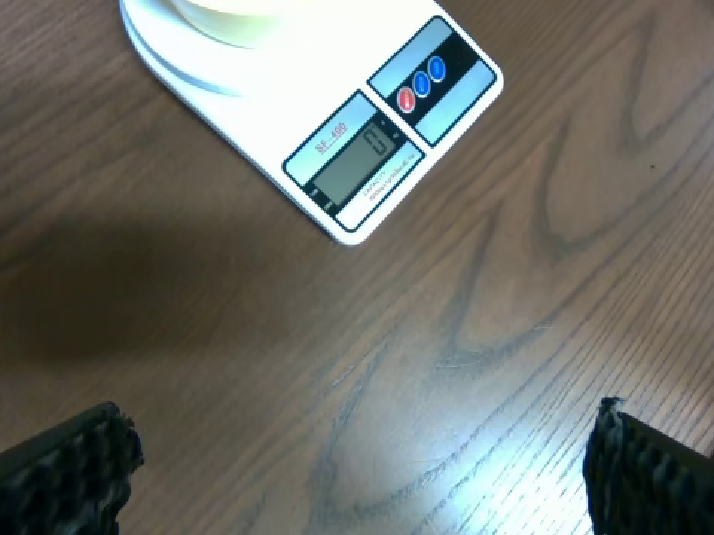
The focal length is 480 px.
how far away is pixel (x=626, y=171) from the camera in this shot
31 centimeters
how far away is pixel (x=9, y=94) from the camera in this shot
28 centimeters
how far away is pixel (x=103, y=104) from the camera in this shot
28 centimeters
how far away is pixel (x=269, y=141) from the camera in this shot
27 centimeters
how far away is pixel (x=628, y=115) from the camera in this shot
32 centimeters
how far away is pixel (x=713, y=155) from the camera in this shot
32 centimeters
